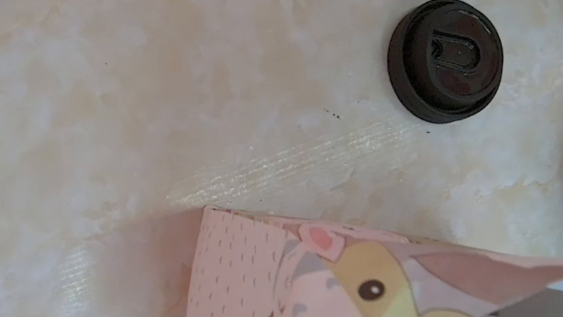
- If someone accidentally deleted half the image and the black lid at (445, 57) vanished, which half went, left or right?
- right
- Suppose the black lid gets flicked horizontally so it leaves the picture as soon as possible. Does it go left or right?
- right
